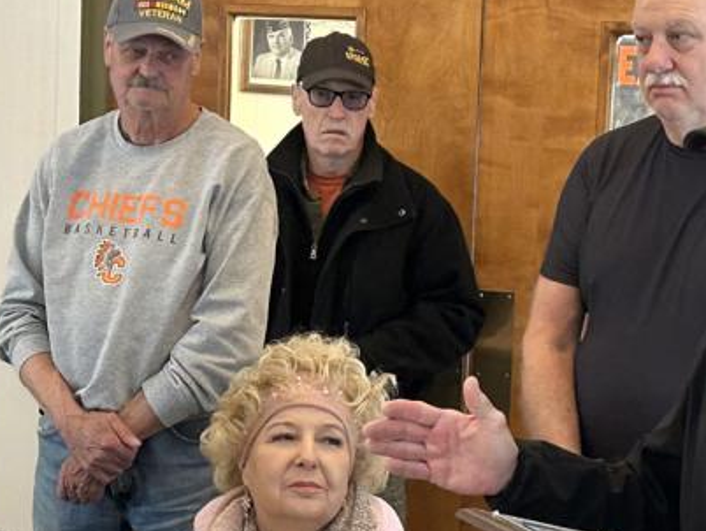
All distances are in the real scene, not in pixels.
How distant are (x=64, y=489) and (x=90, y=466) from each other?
101mm

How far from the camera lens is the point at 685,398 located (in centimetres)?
186

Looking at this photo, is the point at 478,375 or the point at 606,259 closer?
the point at 606,259

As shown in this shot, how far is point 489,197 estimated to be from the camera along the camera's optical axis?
348 centimetres

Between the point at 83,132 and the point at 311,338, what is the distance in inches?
29.4

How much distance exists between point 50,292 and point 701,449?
60.0 inches

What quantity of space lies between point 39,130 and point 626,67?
4.11 ft

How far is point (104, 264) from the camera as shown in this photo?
9.53 ft

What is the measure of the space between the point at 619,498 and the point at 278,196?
147 cm

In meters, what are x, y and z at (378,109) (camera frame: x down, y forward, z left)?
(-0.33, 3.51, -0.05)

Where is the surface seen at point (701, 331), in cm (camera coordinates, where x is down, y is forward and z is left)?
(9, 233, -49)

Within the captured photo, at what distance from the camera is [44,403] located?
9.64ft

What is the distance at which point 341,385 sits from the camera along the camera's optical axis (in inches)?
95.4

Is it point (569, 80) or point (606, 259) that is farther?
point (569, 80)

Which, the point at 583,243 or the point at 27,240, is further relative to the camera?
the point at 27,240

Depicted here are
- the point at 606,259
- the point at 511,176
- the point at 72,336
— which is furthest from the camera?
the point at 511,176

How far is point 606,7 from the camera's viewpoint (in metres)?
3.41

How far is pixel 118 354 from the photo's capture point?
113 inches

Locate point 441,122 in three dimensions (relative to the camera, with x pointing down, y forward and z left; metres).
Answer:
(-0.30, 3.48, -0.19)

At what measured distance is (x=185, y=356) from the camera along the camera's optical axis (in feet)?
9.20

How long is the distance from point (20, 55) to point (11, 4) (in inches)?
4.3

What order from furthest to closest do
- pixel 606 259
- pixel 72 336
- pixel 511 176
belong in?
pixel 511 176 → pixel 72 336 → pixel 606 259

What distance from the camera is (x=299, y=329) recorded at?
3183 mm
